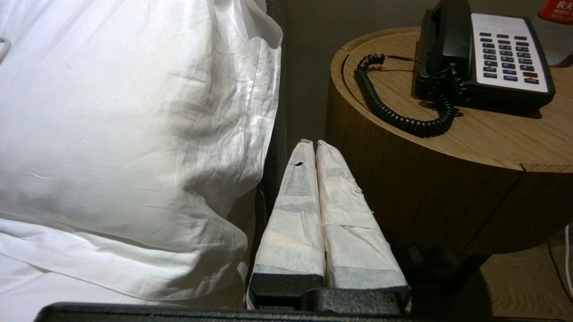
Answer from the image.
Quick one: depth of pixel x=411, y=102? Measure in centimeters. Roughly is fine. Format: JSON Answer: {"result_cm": 39}
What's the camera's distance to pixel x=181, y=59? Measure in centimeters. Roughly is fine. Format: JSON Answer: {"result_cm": 31}
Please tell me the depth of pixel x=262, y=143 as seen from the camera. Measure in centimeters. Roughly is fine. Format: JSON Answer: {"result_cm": 35}
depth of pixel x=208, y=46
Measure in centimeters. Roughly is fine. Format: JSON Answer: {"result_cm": 33}
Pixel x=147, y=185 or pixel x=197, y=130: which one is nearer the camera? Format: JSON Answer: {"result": "pixel x=147, y=185"}
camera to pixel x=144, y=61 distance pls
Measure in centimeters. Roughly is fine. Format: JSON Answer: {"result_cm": 29}
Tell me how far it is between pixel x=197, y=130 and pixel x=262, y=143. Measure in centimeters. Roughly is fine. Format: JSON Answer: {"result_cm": 9}
